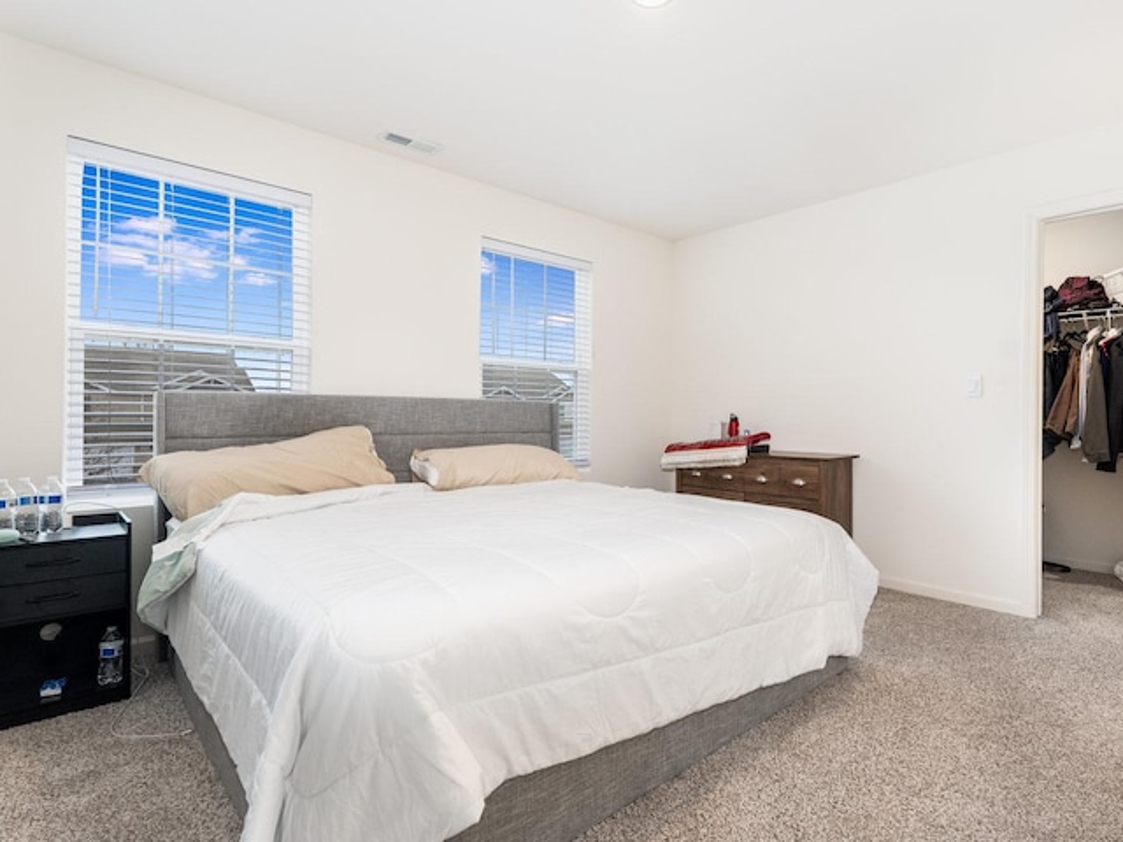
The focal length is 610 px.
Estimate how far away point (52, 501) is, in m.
2.168
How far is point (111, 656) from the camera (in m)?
2.180
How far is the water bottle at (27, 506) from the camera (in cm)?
211.5
